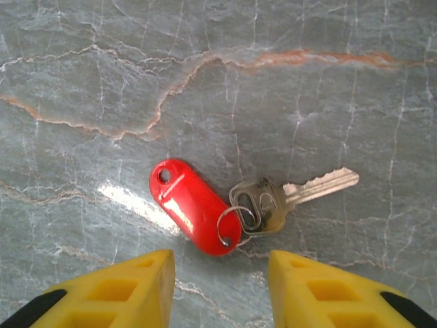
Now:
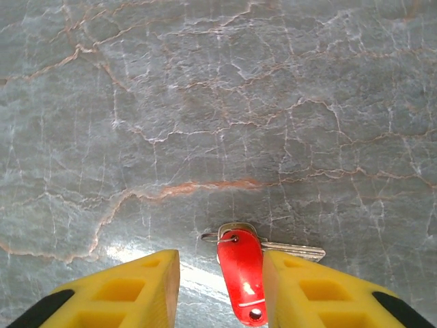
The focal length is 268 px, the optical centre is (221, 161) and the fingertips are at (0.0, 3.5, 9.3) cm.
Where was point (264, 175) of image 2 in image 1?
[405, 52]
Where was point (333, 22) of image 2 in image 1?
out of view
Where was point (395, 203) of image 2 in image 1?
out of view
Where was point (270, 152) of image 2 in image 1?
[420, 20]
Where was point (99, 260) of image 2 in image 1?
[159, 140]
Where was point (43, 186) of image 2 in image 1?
[90, 36]
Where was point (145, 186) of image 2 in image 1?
[236, 50]
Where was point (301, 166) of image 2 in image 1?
out of view
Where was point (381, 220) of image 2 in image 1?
out of view
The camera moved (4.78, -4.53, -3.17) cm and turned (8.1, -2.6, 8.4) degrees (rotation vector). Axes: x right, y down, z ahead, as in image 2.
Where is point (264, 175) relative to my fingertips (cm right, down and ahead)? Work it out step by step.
Same point in image 1: (405, 52)
Lens distortion: small
Corrected for the turn = (405, 52) rotated by (-8.1, 2.6, -8.4) degrees = (398, 66)
Shift in x = 398 - 264 = 134 px
Pixels from centre = 398 - 221 = 177 px
Depth = (focal length * move right - pixels from centre * move ahead) / shift = (268 * 4.78 - 177 * (-3.17)) / 134 = (1281.04 - (-561.09)) / 134 = 1842.13 / 134 = 13.7 cm
Right of the camera = (x - centre x) * depth / focal length = (264 - 221) * 13.7 / 268 = 2.2 cm
Down from the camera = (y - centre y) * depth / focal length = (175 - 161) * 13.7 / 268 = 0.7 cm
From the fingertips = (right, down, depth) - fingertips = (2.2, 0.7, 13.7) - (0.0, 3.5, 9.3) = (2.2, -2.8, 4.4) cm
If I closed now, would that point be between the fingertips? no
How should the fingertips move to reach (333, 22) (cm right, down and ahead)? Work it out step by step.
Same point in image 1: out of view, so can't triangulate
Depth by eye ~ 13.4 cm
Right of the camera ~ 5.7 cm
Down from the camera ~ -7.1 cm
From the fingertips = (right, down, depth) - fingertips = (5.7, -7.1, 13.4) - (0.0, 3.5, 9.3) = (5.7, -10.6, 4.1) cm
If I closed now, would that point be between the fingertips? no
